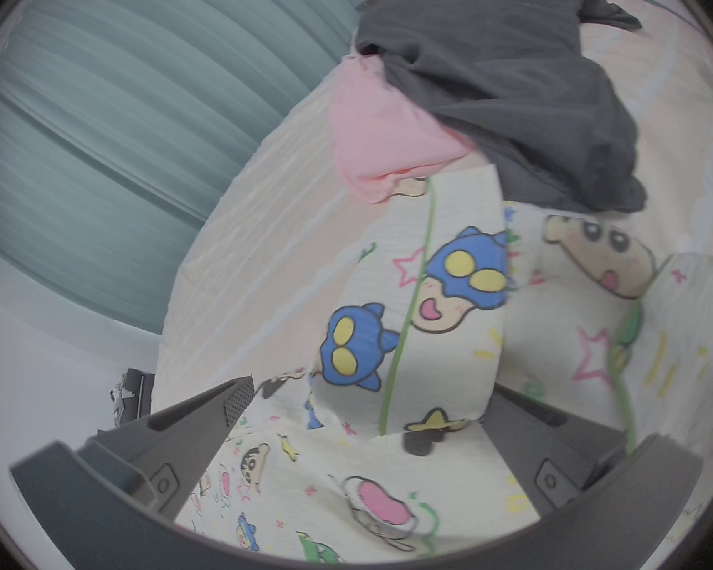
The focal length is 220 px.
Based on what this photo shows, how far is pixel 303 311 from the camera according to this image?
0.182m

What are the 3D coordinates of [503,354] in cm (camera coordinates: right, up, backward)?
(5.6, -2.7, -7.2)

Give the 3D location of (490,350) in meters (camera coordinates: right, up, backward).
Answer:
(0.049, -0.024, -0.070)

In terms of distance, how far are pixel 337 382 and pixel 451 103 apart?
0.161 meters

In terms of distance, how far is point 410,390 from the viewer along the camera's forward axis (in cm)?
7.7

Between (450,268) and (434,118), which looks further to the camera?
(434,118)

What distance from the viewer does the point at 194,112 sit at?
73.4 centimetres

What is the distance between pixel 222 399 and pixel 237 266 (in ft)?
1.044

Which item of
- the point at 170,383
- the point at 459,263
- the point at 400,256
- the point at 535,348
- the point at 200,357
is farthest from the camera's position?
the point at 170,383

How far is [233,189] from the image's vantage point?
698 millimetres

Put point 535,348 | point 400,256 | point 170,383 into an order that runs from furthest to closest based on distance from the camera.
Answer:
point 170,383 → point 400,256 → point 535,348

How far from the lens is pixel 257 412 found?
0.464 feet

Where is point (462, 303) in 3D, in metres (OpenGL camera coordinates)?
(0.042, -0.008, -0.081)

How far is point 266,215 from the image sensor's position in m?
0.334

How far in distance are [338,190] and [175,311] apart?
83.5 centimetres

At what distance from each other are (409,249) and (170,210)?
62.60 inches

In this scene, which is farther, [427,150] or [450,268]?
[427,150]

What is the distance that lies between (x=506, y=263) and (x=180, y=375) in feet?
1.941

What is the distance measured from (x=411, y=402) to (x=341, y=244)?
13.8cm

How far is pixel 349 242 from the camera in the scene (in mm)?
177

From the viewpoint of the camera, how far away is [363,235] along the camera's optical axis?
16.9 centimetres

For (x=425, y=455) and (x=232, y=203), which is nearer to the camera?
(x=425, y=455)

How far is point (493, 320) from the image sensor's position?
0.072 meters
